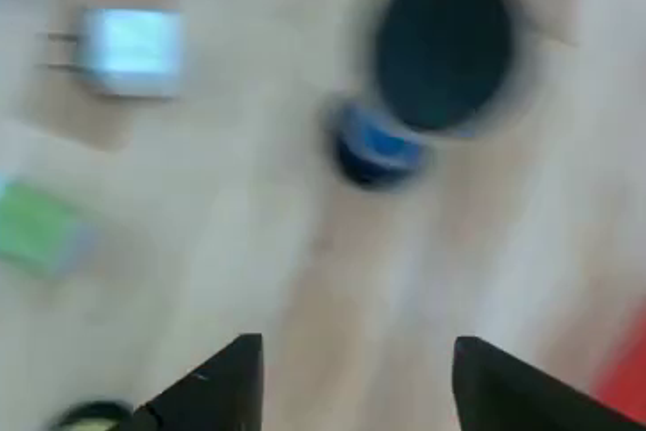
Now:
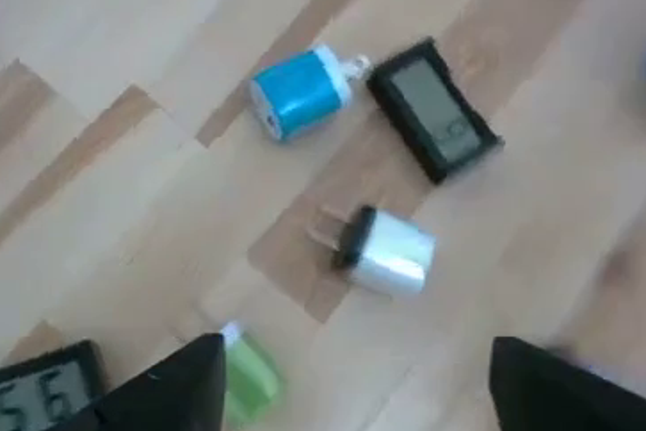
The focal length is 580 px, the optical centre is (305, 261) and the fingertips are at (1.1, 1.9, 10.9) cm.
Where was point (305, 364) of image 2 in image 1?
[110, 200]
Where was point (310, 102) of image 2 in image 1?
out of view
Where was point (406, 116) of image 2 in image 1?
out of view
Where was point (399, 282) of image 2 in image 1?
[156, 78]
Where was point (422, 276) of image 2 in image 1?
[173, 63]
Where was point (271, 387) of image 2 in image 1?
[78, 230]
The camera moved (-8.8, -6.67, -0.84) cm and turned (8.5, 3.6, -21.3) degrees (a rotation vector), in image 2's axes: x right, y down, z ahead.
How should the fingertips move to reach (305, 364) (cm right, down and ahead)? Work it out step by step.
In image 1: (110, 200)
Lens distortion: small
Corrected for the turn = (110, 200) rotated by (-8.5, -3.6, 21.3) degrees = (93, 210)
Disparity in x = 93 - 305 = -212 px
Pixels from centre = 93 - 305 = -212 px
Depth = (focal length * move right - pixels from centre * move ahead) / disparity = (580 * (-8.8) - (-212) * (-0.84)) / (-212) = (-5104 - 178.08) / (-212) = -5282.08 / (-212) = 24.9 cm
Right of the camera = (x - centre x) * depth / focal length = (305 - 305) * 24.9 / 580 = 0.0 cm
Down from the camera = (y - centre y) * depth / focal length = (364 - 261) * 24.9 / 580 = 4.4 cm
From the fingertips = (right, down, depth) - fingertips = (0.0, 4.4, 24.9) - (1.1, 1.9, 10.9) = (-1.1, 2.5, 14.0) cm
Between the fingers? no
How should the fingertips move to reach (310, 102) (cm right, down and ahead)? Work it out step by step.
In image 1: out of view, so can't triangulate
Depth ≈ 23.9 cm
Right of the camera = (x - centre x) * depth / focal length = (310 - 305) * 23.9 / 580 = 0.2 cm
Down from the camera = (y - centre y) * depth / focal length = (102 - 261) * 23.9 / 580 = -6.6 cm
From the fingertips = (right, down, depth) - fingertips = (0.2, -6.6, 23.9) - (1.1, 1.9, 10.9) = (-0.9, -8.5, 13.0) cm
Between the fingers? no
